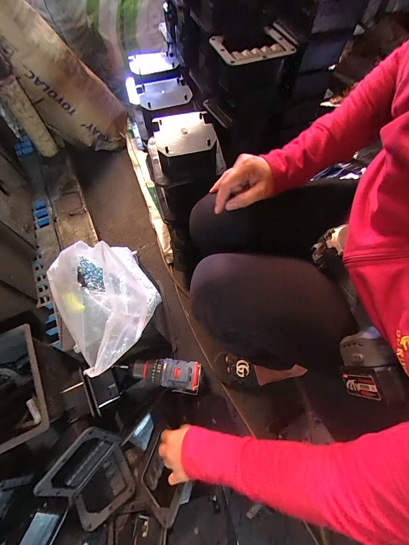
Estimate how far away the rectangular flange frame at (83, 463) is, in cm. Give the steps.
Edges: (40, 496), (112, 432)
Actual size ≈ 21.4 cm
Size in pixels = √((112 − 40)² + (496 − 432)²) = 96 px
Focal length ≈ 250 px
Distance = focal length × actual size ÷ size in pixels = 250 × 21.4 ÷ 96 = 55.7 cm
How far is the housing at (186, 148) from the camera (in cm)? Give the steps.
Edges: (147, 148), (220, 148)
Actual size ≈ 14.3 cm
Size in pixels = 220 − 147 = 73 px
Distance = focal length × actual size ÷ size in pixels = 250 × 14.3 ÷ 73 = 49.0 cm
